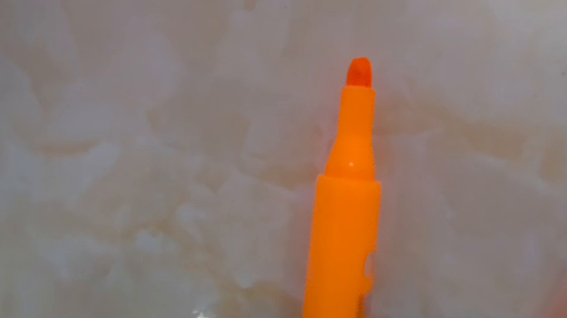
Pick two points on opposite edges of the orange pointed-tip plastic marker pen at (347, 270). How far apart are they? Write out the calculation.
True span ≈ 1.3 cm
Endpoints: (307, 266), (370, 273)
Span in pixels = √((370 - 307)² + (273 - 266)²) = 63 px
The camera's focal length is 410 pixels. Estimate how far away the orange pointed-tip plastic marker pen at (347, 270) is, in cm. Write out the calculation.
Distance = focal length · true span / span in pixels = 410 · 1.3 / 63 = 8.5 cm
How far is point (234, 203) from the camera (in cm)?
10.1
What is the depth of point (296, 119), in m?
0.102
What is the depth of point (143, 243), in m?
0.101
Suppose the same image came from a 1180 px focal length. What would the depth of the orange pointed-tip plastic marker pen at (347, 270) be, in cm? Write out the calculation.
Distance = focal length · true span / span in pixels = 1180 · 1.3 / 63 = 24.3 cm
